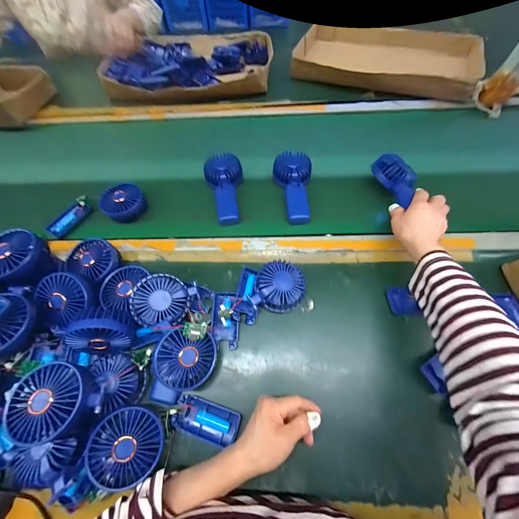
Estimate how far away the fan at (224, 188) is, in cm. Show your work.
Edge pixels: (219, 154), (236, 224)
Actual span ~ 15.4 cm
Apparent span = sqrt((236 - 219)**2 + (224 - 154)**2) = 72 px
Focal length ~ 240 px
Depth = focal length * actual span / apparent span = 240 * 15.4 / 72 = 51.3 cm
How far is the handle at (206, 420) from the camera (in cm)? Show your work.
Edge pixels: (177, 406), (238, 431)
Actual span ~ 9.5 cm
Apparent span = sqrt((238 - 177)**2 + (431 - 406)**2) = 66 px
Depth = focal length * actual span / apparent span = 240 * 9.5 / 66 = 34.5 cm
